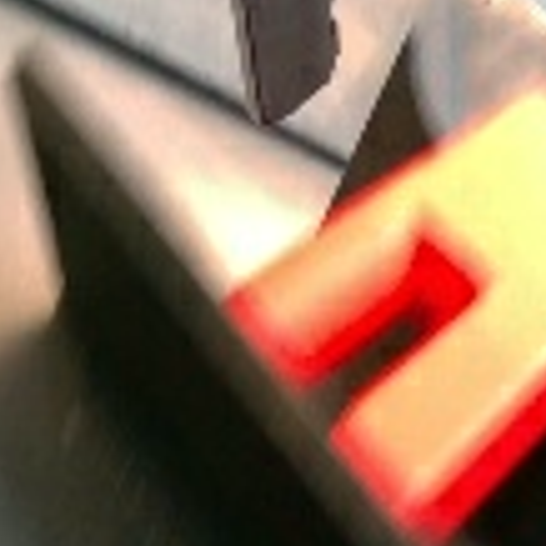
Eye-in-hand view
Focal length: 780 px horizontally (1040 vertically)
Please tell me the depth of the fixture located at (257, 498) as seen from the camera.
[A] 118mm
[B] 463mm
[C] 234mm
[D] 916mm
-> [A] 118mm
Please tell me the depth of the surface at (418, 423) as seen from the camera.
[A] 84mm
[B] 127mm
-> [B] 127mm
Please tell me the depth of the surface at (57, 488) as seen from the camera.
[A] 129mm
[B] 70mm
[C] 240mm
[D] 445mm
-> [A] 129mm
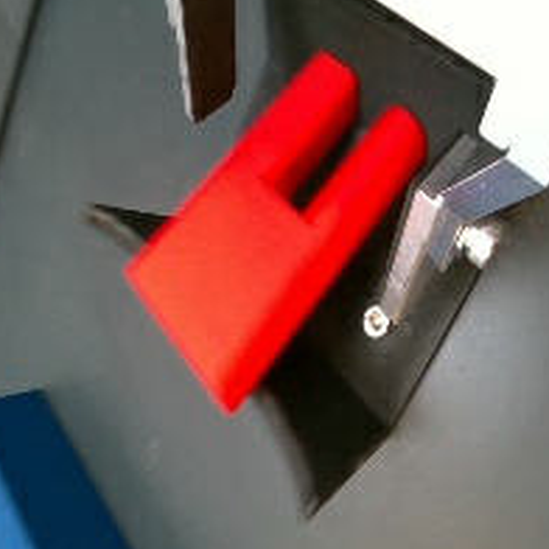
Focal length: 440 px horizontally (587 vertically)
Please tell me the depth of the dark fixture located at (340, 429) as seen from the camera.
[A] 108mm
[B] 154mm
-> [B] 154mm
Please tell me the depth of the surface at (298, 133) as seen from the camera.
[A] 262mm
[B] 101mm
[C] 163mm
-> [C] 163mm
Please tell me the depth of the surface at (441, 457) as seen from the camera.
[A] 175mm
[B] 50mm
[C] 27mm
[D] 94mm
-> [A] 175mm
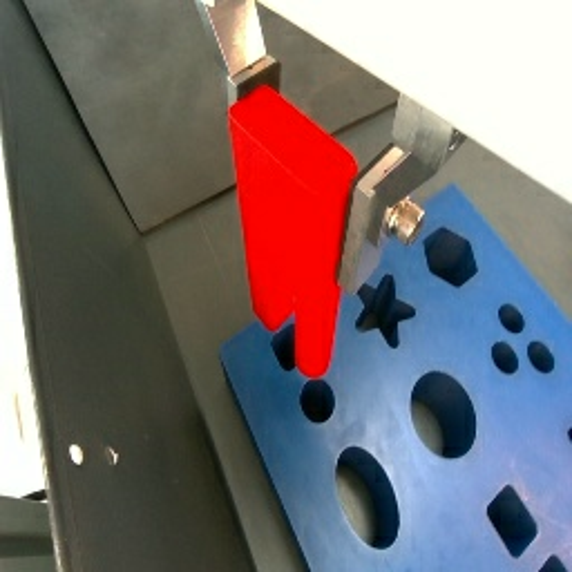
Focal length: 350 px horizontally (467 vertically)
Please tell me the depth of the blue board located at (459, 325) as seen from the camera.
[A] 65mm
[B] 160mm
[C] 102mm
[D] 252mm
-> [D] 252mm
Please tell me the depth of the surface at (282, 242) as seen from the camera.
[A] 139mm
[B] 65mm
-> [A] 139mm
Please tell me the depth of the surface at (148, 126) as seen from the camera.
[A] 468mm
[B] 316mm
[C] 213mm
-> [B] 316mm
